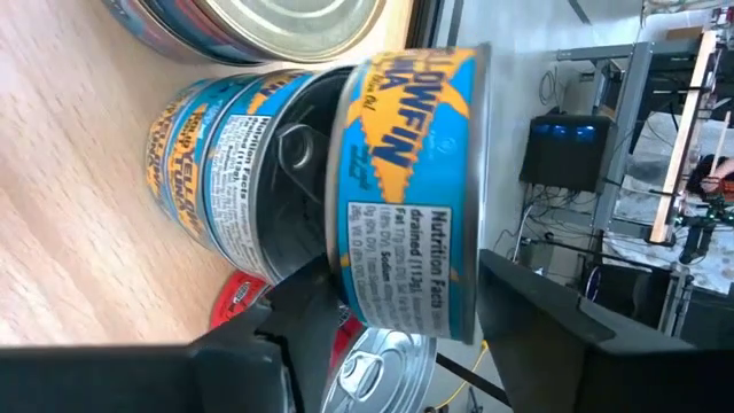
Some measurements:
**How far must you still advance to be level with the lid at pixel 381,380?**
1.4 inches.

**Shift the hand to face the lid at pixel 381,380: how much over and up or down?**
0.1 inches left, then 3.1 inches down.

**Tell me whether the blue yellowfin tuna tin at pixel 406,176 is above or below the gripper axis in the wrist view, and how far.**
1.3 inches up.

